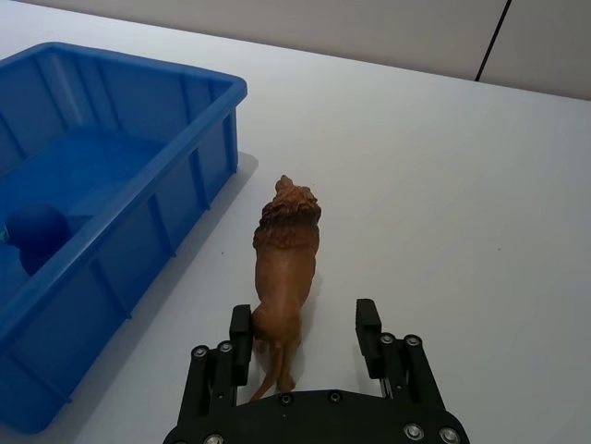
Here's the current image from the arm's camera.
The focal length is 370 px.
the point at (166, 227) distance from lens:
21.1 centimeters
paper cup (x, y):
Not in the image
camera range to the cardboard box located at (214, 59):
Not found
